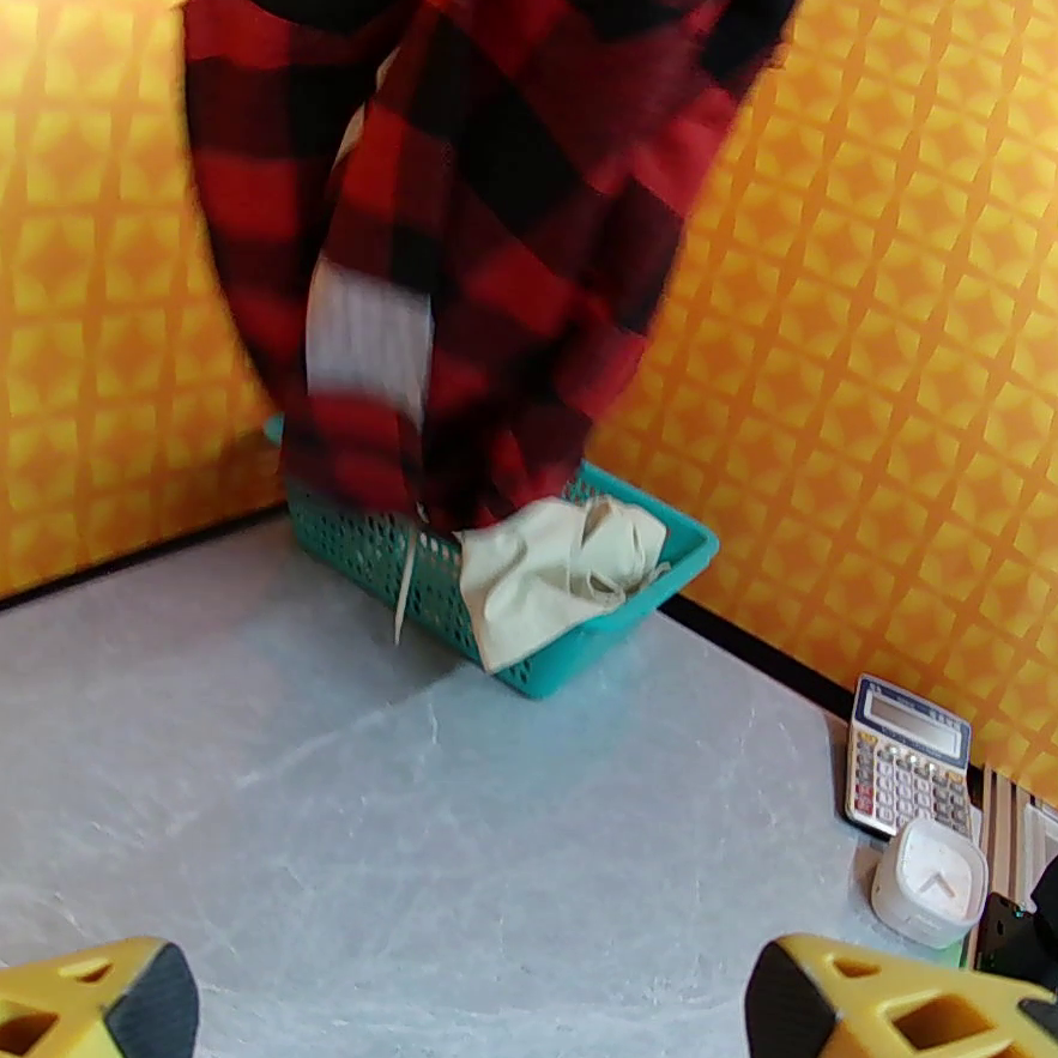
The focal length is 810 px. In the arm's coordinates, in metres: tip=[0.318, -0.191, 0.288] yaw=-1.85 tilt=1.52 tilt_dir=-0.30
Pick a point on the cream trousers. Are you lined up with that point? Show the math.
Cream trousers: at (555, 573)
Where the gripper would land if it went straight down: below the picture
Error right in the picture ≈ 0.132 m
Error up in the picture ≈ 0.388 m
Picture right, in the arm's axes = (cos(yaw), sin(yaw)) = (cos(-1.85), sin(-1.85)) = (-0.276, -0.961)
Picture up, in the arm's axes = (-sin(yaw), cos(yaw)) = (0.961, -0.276)
Move = error right × picture right + error up × picture up = 0.132 × (-0.276, -0.961) + 0.388 × (0.961, -0.276) = (0.336, -0.234) m
Goal = tip + move = (0.318, -0.191) + (0.336, -0.234) = (0.654, -0.425) m
Length of the move = √(0.336² + (-0.234)²) = 0.409 m
Lined up (within 0.02 m)? 0.409 ≥ 0.02, so no
